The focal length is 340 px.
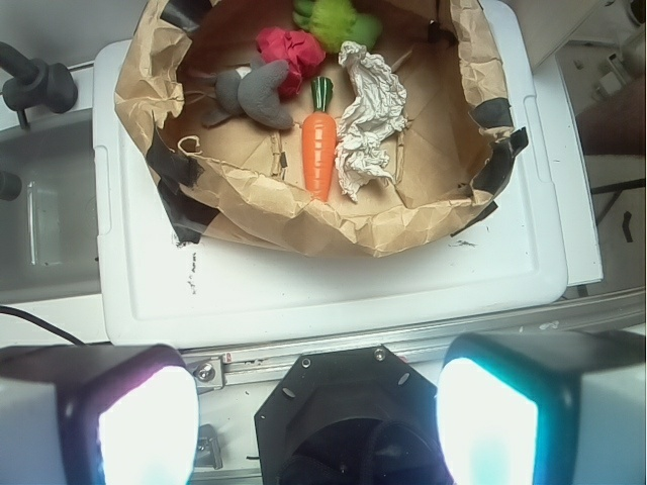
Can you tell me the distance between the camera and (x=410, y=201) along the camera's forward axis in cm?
29.8

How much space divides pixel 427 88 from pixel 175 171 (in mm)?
239

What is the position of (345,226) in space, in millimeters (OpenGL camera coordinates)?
(23, 13, -204)

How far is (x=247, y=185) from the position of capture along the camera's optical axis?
0.20 meters

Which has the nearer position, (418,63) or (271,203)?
(271,203)

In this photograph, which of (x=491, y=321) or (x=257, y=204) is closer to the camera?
(x=257, y=204)

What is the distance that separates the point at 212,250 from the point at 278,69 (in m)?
0.17

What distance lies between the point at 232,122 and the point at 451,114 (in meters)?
0.20

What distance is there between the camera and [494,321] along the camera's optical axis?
316 mm

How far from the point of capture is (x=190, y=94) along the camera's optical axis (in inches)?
11.72

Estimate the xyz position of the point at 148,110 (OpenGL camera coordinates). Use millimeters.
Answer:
(-98, 84, -200)

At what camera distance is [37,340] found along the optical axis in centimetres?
32.7

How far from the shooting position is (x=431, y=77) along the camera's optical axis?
30.1cm

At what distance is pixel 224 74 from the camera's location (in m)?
0.28

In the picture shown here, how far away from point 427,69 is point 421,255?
17.3 centimetres

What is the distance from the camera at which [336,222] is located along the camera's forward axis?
20.1cm

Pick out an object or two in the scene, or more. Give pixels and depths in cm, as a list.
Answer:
- gray animal (255, 94): 27.0 cm
- bowl (403, 231): 20.8 cm
